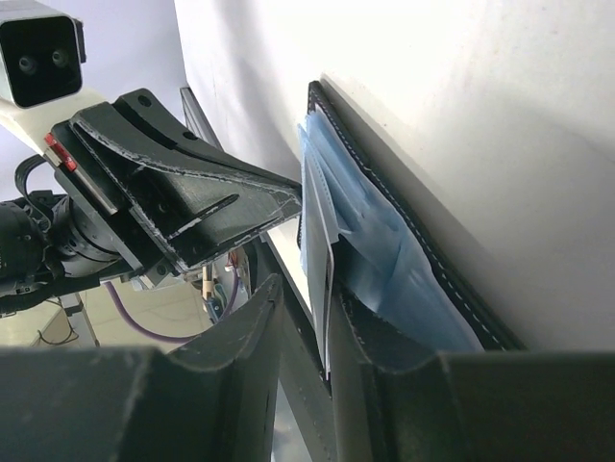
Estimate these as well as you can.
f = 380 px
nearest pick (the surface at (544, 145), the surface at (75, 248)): surface at (544, 145)
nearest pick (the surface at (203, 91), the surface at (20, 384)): surface at (20, 384)
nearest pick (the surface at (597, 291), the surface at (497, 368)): surface at (497, 368)
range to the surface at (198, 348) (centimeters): 7.6
